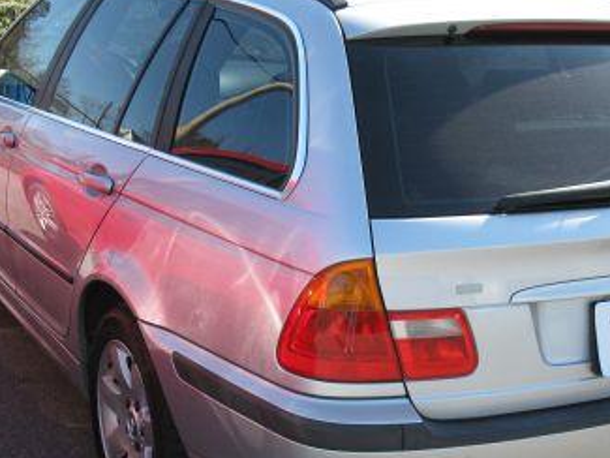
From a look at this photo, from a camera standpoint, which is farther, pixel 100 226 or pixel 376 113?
pixel 100 226

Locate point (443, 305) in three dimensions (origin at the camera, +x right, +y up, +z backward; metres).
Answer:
(0.32, -0.18, -2.69)

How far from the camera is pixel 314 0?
3.17 m

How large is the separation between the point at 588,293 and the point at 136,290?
4.16 feet

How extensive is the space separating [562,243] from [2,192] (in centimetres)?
255

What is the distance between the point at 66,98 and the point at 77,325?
898 mm

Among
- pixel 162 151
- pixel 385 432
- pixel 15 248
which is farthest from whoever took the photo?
pixel 15 248

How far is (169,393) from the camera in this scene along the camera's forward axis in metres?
3.16

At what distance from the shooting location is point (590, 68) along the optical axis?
3200 millimetres

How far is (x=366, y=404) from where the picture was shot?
8.77ft

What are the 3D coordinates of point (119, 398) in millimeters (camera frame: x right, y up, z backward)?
(-576, -526, -3584)

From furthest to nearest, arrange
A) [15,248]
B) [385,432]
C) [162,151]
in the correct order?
1. [15,248]
2. [162,151]
3. [385,432]

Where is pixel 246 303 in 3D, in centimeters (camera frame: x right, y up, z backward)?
(-14, -18, -284)

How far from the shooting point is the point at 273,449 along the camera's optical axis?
275cm

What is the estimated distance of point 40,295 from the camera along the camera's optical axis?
4.20 m

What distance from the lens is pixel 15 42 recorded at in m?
5.06

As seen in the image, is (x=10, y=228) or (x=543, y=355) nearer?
(x=543, y=355)

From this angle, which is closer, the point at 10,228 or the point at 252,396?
the point at 252,396

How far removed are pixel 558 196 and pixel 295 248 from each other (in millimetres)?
658

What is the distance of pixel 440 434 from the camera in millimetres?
2684

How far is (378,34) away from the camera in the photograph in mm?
2966

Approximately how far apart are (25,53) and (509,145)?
259cm

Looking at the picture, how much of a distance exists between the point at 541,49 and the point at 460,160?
524mm
